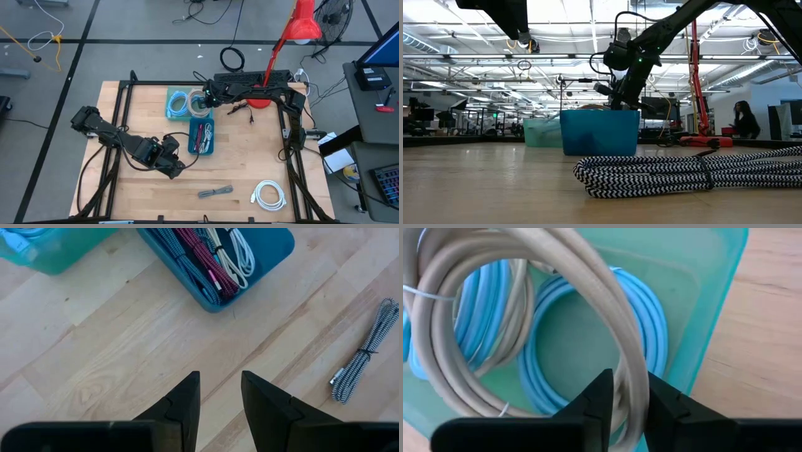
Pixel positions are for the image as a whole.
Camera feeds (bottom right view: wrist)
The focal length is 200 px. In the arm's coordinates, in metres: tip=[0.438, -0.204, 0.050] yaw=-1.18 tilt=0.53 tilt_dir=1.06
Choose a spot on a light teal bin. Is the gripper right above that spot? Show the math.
Light teal bin: pixel (715, 290)
Going straight down, the gripper lands at: (637, 369)
Gap right in the image ~ 0.053 m
Gap up in the image ~ 0.055 m
Image right, in the arm's axes = (cos(yaw), sin(yaw)) = (cos(-1.18), sin(-1.18)) = (0.381, -0.925)
Image up, in the arm's axes = (-sin(yaw), cos(yaw)) = (0.925, 0.381)
Move = gap right * image right + gap up * image up = 0.053 * (0.381, -0.925) + 0.055 * (0.925, 0.381) = (0.071, -0.028) m
Goal = tip + move = (0.438, -0.204) + (0.071, -0.028) = (0.509, -0.232) m
Length of the move = sqrt(0.071**2 + (-0.028)**2) = 0.076 m
Lined up (within 0.02 m)? 0.076 >= 0.02, so no
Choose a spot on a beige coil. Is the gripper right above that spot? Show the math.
Beige coil: pixel (632, 377)
Going straight down, the gripper lands at: (637, 369)
Gap right in the image ~ 0.012 m, ignoring height (the point only appears left of the landing spot because of the viewpoint)
Gap up in the image ~ 0.004 m
Image right, in the arm's axes = (cos(yaw), sin(yaw)) = (cos(-1.18), sin(-1.18)) = (0.381, -0.925)
Image up, in the arm's axes = (-sin(yaw), cos(yaw)) = (0.925, 0.381)
Move = gap right * image right + gap up * image up = 0.012 * (0.381, -0.925) + 0.004 * (0.925, 0.381) = (0.008, -0.010) m
Goal = tip + move = (0.438, -0.204) + (0.008, -0.010) = (0.446, -0.214) m
Length of the move = sqrt(0.008**2 + (-0.010)**2) = 0.013 m
Lined up (within 0.02 m)? 0.013 < 0.02, so yes
